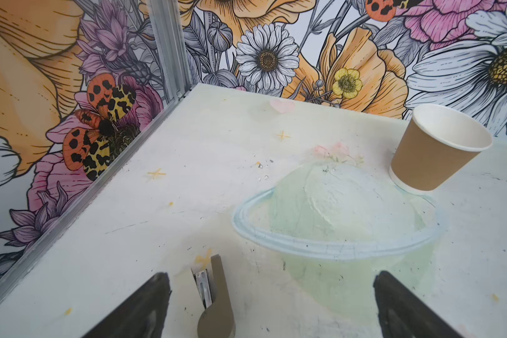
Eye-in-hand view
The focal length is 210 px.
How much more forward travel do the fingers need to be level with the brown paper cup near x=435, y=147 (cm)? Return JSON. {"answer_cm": 15.9}
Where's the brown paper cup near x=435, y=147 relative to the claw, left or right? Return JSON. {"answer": "right"}
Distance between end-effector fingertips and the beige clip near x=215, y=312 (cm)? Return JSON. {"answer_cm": 9.8}
